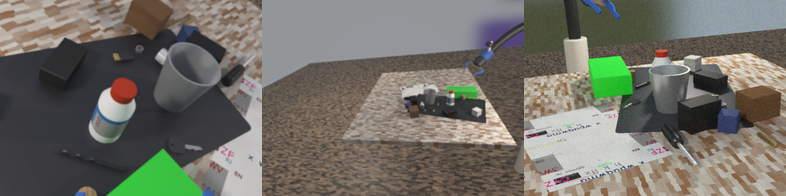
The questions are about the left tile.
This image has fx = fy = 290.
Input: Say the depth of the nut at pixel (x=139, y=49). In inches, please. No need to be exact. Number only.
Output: 21
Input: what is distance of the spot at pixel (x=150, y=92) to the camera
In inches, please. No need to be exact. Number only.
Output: 19
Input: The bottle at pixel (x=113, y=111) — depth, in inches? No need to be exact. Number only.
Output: 13
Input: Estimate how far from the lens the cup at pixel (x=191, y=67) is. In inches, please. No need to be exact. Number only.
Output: 19
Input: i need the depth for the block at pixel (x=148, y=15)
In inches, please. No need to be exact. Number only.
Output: 21
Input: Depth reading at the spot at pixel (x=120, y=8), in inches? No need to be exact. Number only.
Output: 23
